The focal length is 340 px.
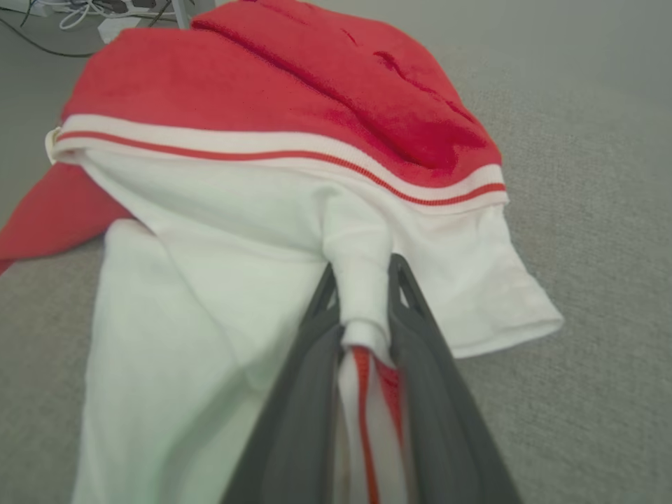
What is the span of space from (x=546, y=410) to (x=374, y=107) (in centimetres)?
13.8

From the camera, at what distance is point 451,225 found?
0.434ft

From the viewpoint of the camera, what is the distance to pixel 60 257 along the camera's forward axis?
16.3 cm

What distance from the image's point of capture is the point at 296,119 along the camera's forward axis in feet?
0.465

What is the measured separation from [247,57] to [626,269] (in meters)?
0.205

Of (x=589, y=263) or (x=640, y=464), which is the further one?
(x=589, y=263)

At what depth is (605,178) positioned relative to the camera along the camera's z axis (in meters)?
0.186

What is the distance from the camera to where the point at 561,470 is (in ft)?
0.354

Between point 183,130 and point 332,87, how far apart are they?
0.205ft

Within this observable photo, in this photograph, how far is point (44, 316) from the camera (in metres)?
0.148

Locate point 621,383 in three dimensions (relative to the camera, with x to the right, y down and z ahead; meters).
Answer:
(0.111, 0.052, 0.121)

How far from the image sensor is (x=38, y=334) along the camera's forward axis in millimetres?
144

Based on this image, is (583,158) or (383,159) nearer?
(383,159)

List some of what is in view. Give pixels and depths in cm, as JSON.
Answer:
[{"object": "garment", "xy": [278, 91], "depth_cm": 14.7}]

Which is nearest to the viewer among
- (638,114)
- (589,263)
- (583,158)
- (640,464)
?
(640,464)

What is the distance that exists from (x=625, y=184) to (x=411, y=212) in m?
0.154

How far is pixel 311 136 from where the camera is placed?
0.139 meters

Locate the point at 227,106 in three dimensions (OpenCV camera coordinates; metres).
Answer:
(-0.044, -0.060, 0.143)
